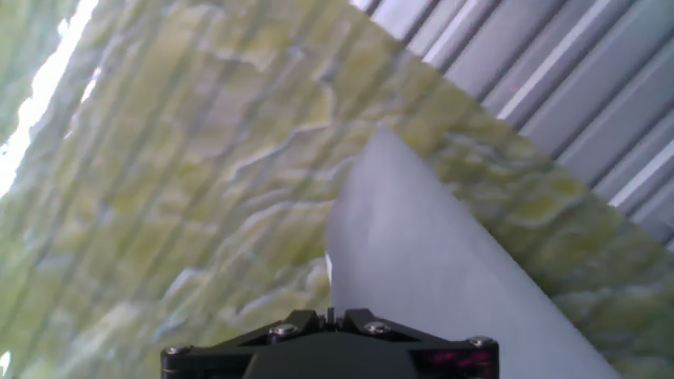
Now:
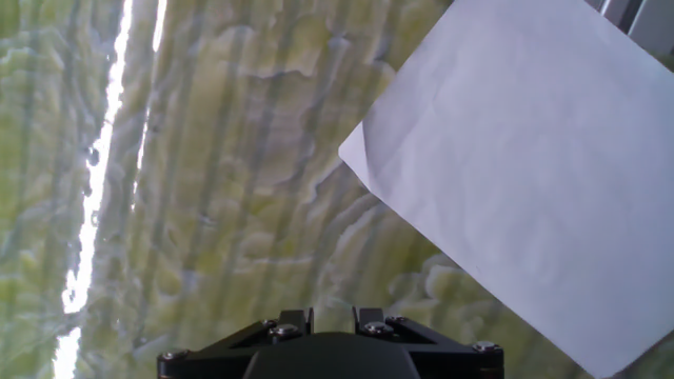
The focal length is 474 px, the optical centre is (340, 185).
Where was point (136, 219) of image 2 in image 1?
[69, 145]
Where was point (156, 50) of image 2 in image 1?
[129, 0]
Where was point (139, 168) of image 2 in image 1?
[84, 101]
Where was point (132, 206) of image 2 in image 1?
[69, 132]
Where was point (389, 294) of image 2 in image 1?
[274, 278]
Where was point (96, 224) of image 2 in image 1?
[31, 138]
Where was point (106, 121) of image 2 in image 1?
[66, 47]
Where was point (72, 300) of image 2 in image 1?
out of view
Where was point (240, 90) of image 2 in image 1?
[197, 62]
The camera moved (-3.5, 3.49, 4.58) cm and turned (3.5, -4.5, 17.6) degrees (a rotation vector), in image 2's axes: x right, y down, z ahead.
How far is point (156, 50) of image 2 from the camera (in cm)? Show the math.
Same point in image 1: (129, 0)
Lens distortion: small
With the camera's turn undone = (129, 0) rotated by (-3.5, 4.5, -17.6) degrees = (136, 100)
Disparity in y = 100 − 50 = 50 px
Pixels from centre = 100 − 185 = -85 px
Depth = (focal length × move down − pixels from centre × move ahead) ÷ disparity = (474 × 3.49 − (-85) × 4.58) ÷ 50 = (1654.26 − (-389.3)) ÷ 50 = 2043.56 ÷ 50 = 40.9 cm
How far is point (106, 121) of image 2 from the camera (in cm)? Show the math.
Same point in image 1: (66, 47)
Lens distortion: small
With the camera's turn undone = (66, 47) rotated by (-3.5, 4.5, -17.6) degrees = (93, 161)
Disparity in y = 161 − 121 = 40 px
Pixels from centre = 161 − 185 = -24 px
Depth = (focal length × move down − pixels from centre × move ahead) ÷ disparity = (474 × 3.49 − (-24) × 4.58) ÷ 40 = (1654.26 − (-109.92)) ÷ 40 = 1764.18 ÷ 40 = 44.1 cm
